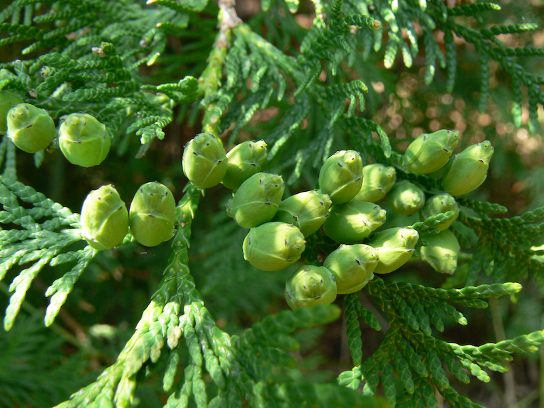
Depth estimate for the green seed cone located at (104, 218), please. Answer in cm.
Depth: 8 cm.

